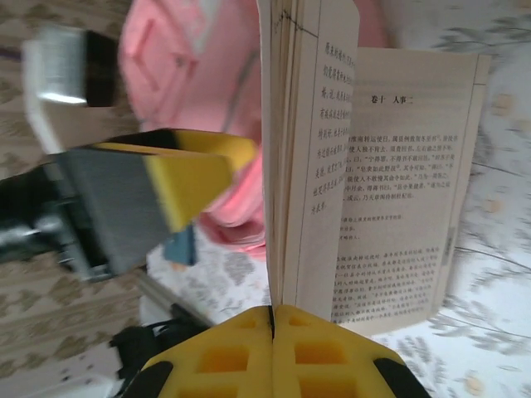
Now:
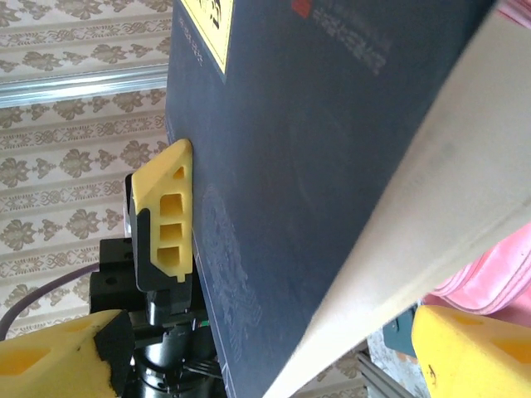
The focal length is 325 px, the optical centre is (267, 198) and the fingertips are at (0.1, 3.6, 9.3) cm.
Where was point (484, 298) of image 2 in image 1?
[236, 215]
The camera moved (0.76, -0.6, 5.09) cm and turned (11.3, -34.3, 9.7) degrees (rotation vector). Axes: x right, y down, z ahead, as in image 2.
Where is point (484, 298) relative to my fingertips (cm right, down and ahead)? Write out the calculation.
Match in image 1: (236, 215)
Lens distortion: small, but the shift is too small to rely on once the turn is undone
Depth ≈ 25.3 cm
Right of the camera ≈ 17.1 cm
Down from the camera ≈ 7.9 cm
From the fingertips = (right, down, depth) − fingertips = (17.1, 7.9, 25.3) − (0.1, 3.6, 9.3) = (17.0, 4.3, 16.0) cm
Is that point where the fingertips would close? no
